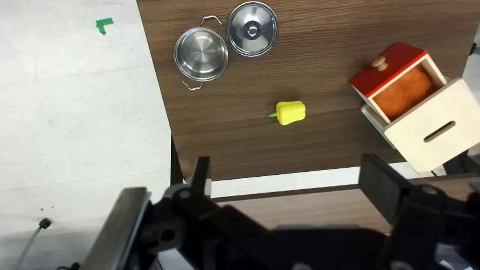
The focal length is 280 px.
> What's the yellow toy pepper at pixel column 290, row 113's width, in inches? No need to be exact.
2 in or so.
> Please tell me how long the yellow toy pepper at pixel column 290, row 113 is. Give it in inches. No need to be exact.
Somewhere around 3 in.
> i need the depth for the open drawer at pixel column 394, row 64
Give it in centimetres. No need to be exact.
Looks like 49 cm.
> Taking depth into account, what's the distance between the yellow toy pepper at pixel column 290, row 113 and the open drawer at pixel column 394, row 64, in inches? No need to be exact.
Close to 8 in.
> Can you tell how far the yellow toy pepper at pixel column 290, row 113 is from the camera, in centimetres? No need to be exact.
Estimated at 57 cm.
